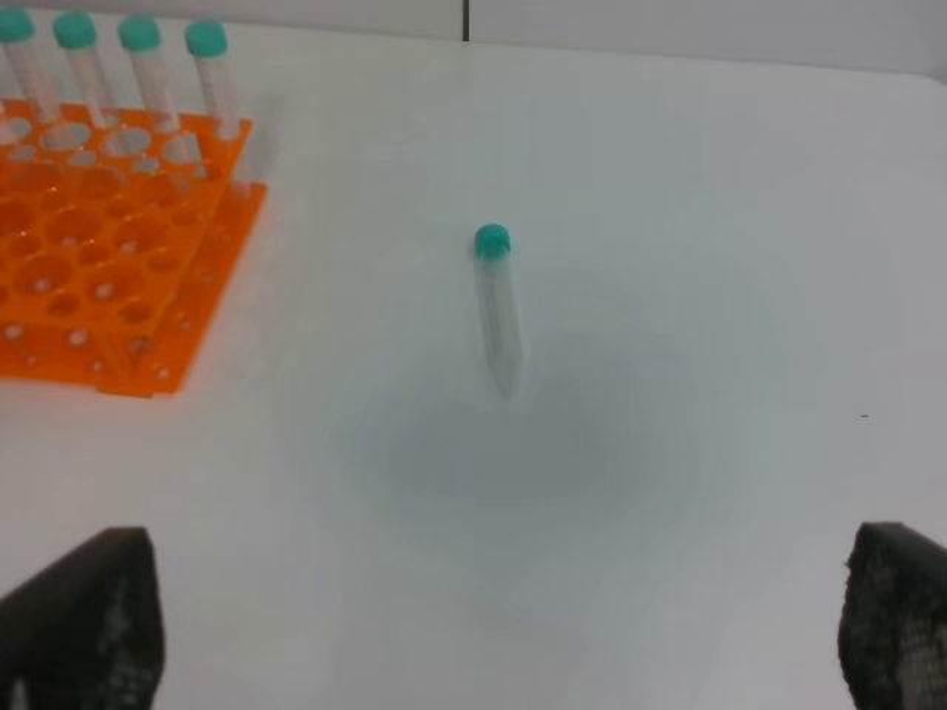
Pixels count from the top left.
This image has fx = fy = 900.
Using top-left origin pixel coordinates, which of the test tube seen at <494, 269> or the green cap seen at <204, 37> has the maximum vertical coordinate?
the test tube
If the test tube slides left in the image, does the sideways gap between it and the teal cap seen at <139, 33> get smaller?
yes
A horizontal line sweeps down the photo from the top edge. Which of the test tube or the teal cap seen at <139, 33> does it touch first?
the teal cap
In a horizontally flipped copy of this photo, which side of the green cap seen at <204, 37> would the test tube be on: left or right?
left
